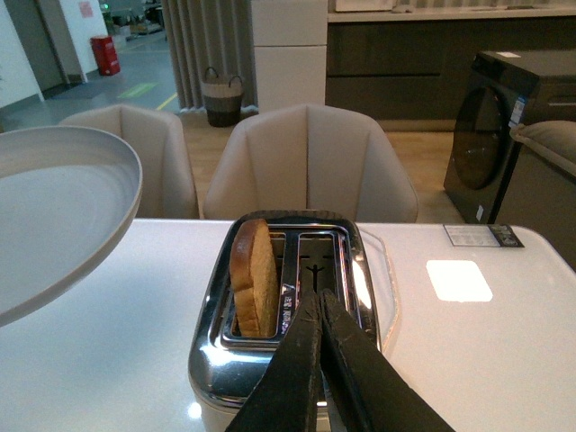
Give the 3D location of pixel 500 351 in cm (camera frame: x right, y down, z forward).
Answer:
(29.8, 18.4, 49.7)

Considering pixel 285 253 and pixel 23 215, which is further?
pixel 285 253

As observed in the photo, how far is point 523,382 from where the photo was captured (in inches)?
18.03

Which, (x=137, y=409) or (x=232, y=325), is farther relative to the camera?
(x=137, y=409)

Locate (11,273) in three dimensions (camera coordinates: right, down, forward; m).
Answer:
(-0.176, 0.034, 0.226)

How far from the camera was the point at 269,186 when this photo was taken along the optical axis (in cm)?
90.8

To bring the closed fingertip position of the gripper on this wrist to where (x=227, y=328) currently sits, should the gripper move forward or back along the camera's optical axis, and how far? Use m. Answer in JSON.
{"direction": "forward", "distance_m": 0.196}

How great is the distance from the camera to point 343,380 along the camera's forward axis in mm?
72

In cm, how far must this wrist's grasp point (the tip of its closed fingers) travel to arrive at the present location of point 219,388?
19.1

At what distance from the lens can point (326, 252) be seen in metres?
0.416

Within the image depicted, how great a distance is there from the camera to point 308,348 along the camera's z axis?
0.075 metres

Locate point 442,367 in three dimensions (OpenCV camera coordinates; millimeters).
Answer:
(207, 198, 477)

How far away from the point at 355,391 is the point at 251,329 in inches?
10.25

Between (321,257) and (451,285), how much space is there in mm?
305

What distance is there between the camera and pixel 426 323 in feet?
1.760

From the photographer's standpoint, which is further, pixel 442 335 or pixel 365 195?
pixel 365 195

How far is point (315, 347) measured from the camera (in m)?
0.076

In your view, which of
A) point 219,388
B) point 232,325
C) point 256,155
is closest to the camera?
point 219,388

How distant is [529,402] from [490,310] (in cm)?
14.7

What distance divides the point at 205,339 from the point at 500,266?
0.571m

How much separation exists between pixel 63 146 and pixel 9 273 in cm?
12.6

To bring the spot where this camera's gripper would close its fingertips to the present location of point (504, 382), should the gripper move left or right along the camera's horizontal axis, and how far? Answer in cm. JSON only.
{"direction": "right", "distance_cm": 27.2}

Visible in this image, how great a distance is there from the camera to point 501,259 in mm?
655

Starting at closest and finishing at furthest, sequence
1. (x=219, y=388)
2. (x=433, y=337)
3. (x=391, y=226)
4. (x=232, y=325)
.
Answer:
(x=219, y=388) → (x=232, y=325) → (x=433, y=337) → (x=391, y=226)

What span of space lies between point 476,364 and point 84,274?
49.2 cm

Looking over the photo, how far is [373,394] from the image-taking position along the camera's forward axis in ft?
0.208

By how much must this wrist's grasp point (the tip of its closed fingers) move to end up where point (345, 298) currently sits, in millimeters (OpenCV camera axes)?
(44, 48, 222)
